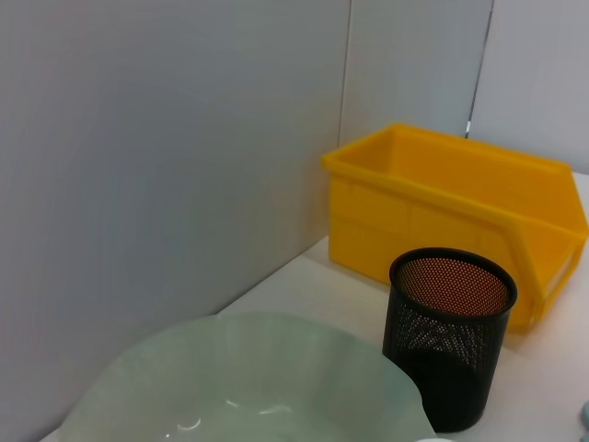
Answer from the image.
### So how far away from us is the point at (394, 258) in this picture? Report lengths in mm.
Approx. 523 millimeters.

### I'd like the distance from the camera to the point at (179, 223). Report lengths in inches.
Approx. 16.9 inches.

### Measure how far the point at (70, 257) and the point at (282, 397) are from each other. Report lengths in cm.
Approx. 17.5 centimeters.

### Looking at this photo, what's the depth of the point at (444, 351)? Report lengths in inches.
Approx. 14.3 inches.

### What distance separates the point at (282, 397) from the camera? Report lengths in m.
Approx. 0.403 meters.

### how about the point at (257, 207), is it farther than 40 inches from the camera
No.

